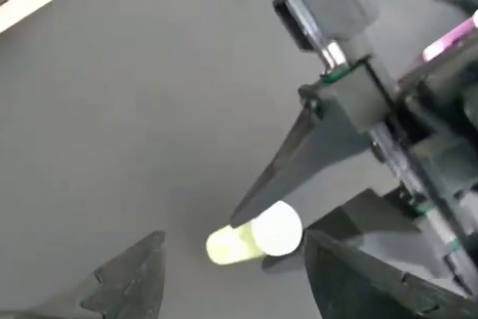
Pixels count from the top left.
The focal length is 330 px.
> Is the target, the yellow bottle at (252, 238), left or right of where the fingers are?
Right.
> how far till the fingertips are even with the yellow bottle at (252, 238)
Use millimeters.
53 millimetres.
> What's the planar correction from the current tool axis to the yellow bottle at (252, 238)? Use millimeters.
15 millimetres right and 29 millimetres down.
